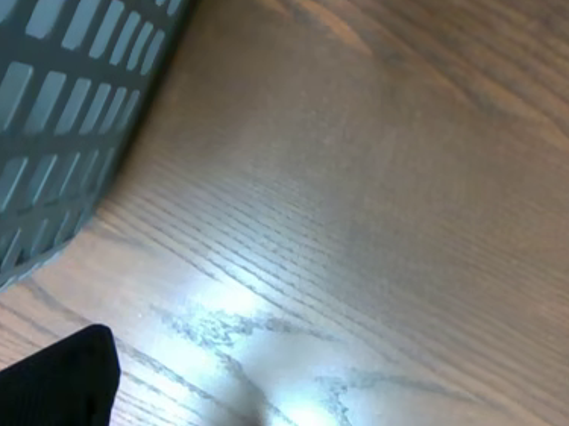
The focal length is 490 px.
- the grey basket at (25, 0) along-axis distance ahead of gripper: 88 millimeters
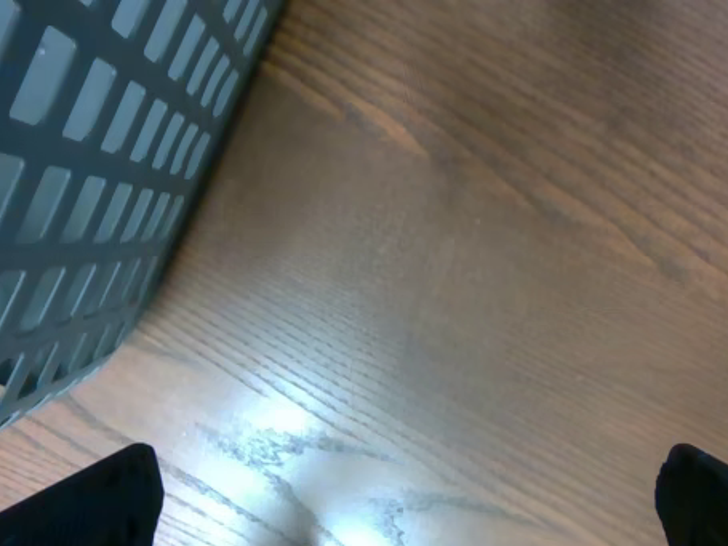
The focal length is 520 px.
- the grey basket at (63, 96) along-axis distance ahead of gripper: 87 millimeters
